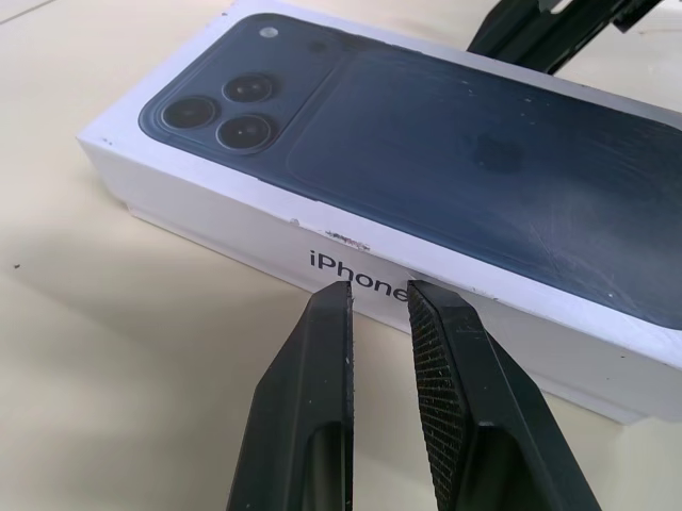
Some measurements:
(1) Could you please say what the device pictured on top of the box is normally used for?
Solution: Making calls and running apps
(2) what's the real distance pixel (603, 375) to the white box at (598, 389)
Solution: around 0.9 centimeters
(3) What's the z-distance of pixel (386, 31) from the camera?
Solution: around 14.9 centimeters
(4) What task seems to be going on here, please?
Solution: The gripper seems to be approaching a phone box, perhaps to pick it up or move it.
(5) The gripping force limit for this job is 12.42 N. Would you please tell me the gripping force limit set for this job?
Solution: 12.42 N
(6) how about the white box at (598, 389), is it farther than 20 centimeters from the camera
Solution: no
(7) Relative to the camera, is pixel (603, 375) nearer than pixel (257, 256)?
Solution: yes
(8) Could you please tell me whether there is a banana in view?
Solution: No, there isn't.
